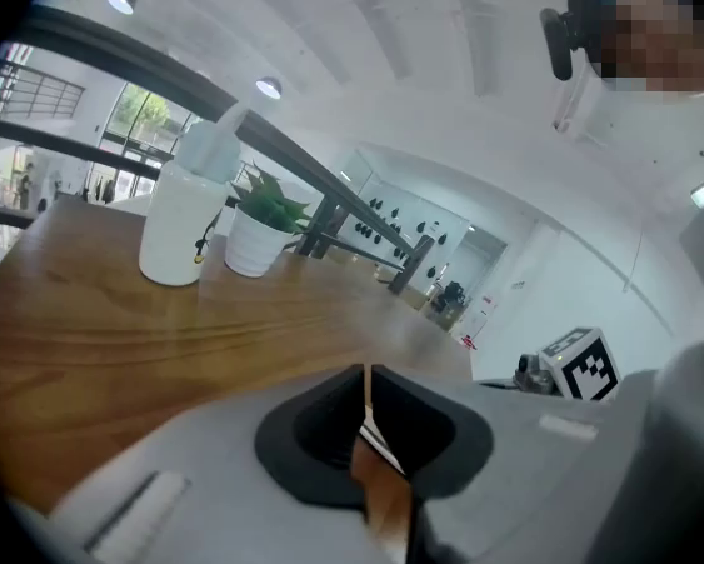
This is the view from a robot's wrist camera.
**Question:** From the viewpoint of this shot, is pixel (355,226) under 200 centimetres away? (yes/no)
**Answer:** no

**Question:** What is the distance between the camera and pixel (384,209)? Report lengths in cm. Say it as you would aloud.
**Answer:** four hundred twenty-three centimetres

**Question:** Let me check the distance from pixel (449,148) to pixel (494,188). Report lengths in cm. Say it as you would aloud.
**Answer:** seventy-eight centimetres

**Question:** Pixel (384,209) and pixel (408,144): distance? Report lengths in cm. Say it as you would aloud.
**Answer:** two hundred eight centimetres

